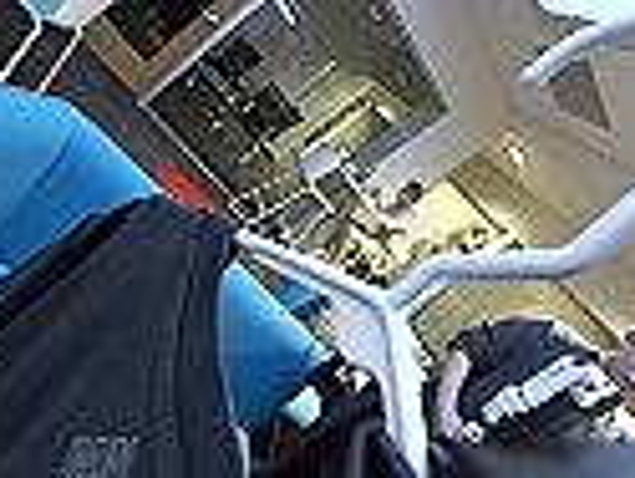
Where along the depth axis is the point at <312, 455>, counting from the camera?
Roughly 1055 mm.
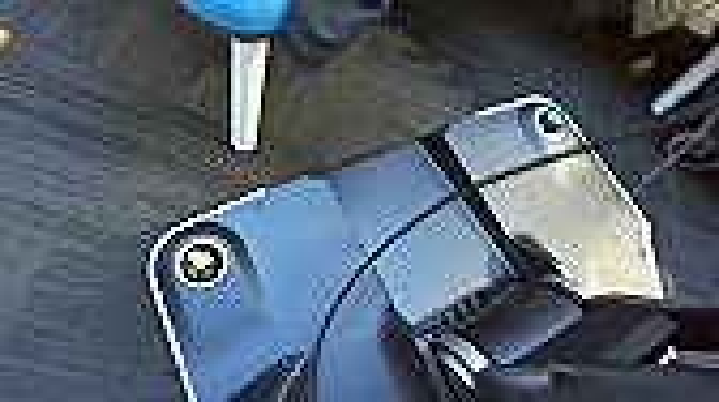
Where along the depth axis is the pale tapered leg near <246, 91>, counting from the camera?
Roughly 611 mm.
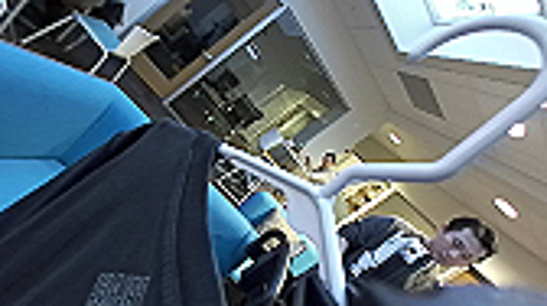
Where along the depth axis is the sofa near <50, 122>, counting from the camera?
Roughly 908 mm.
